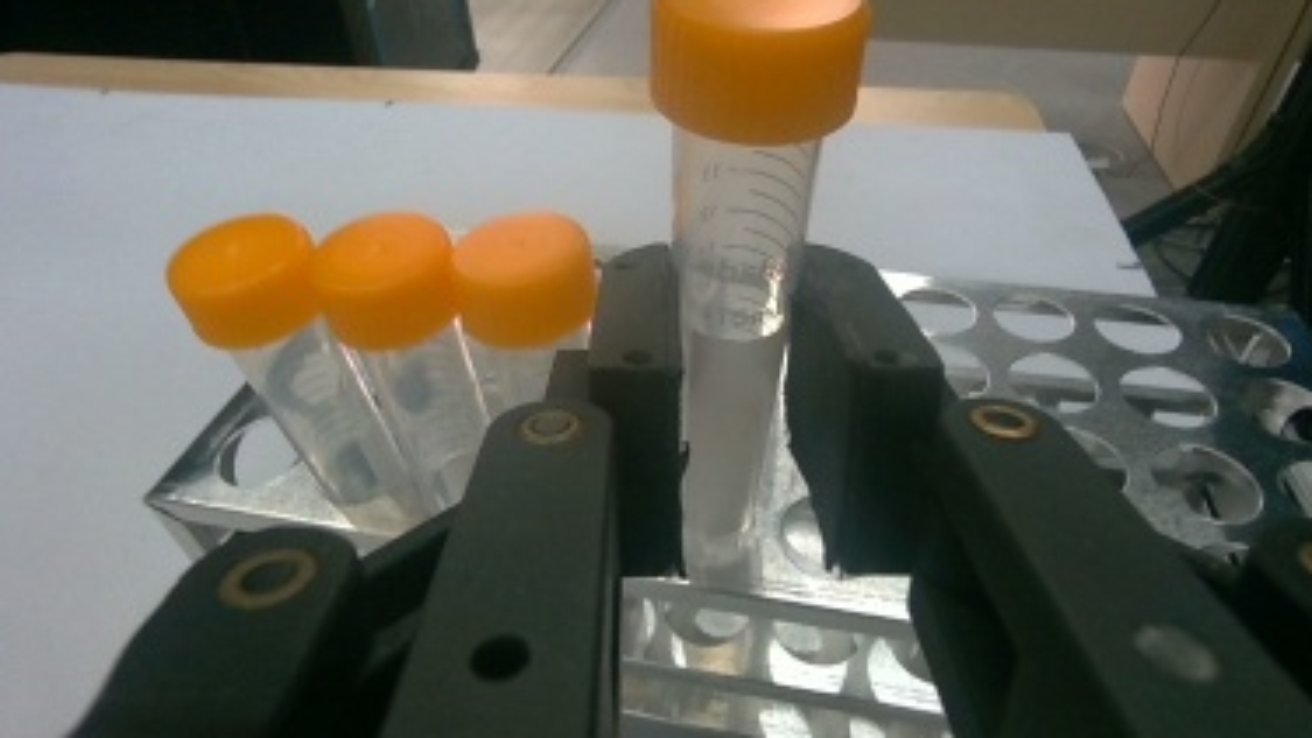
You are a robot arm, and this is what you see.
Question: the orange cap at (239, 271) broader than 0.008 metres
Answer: Yes.

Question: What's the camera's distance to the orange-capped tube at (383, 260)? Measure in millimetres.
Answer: 108 millimetres.

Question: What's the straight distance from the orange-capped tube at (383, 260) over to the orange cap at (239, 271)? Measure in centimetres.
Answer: 2.2 centimetres.

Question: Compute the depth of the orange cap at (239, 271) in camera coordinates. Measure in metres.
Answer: 0.110 metres.

